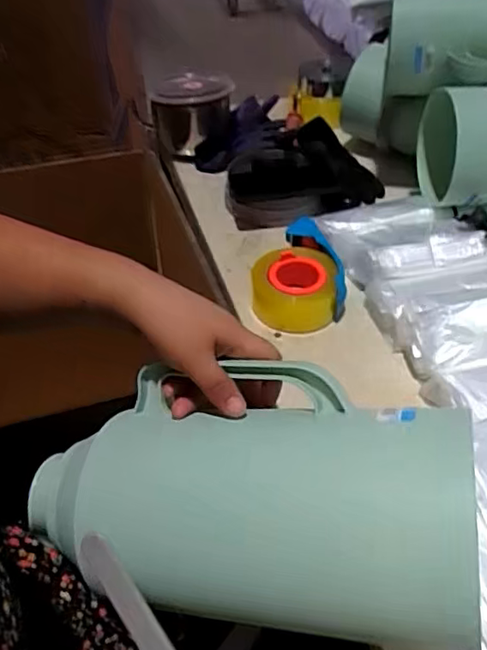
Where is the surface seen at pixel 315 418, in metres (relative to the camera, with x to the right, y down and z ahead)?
(0.051, 0.066, 0.410)

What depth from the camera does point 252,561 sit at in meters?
0.409

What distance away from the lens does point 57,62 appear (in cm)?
145.6

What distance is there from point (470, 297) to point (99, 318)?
0.446 m

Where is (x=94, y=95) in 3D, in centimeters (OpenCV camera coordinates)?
(-38.9, -60.0, 152.4)

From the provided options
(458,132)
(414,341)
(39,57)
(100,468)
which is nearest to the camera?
(100,468)

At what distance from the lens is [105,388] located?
1.775ft

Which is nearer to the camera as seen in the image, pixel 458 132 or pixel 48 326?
pixel 48 326

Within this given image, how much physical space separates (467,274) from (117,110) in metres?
1.096

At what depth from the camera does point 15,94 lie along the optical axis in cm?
143.1

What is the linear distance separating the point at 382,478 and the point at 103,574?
20.2 centimetres

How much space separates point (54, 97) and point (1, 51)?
15.4cm

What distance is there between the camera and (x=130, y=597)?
398mm

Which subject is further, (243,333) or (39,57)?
(39,57)

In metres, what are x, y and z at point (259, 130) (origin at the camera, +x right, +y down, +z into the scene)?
(0.028, -0.341, 1.021)

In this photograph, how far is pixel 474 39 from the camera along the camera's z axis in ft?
2.861

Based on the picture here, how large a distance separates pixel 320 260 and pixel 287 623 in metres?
0.465

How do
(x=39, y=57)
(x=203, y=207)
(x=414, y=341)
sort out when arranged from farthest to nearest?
(x=39, y=57) > (x=203, y=207) > (x=414, y=341)

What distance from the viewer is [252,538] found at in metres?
0.412

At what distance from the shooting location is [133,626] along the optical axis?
1.299 feet

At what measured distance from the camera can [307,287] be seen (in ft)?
2.319

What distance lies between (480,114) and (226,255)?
15.18 inches

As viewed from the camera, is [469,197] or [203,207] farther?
[203,207]
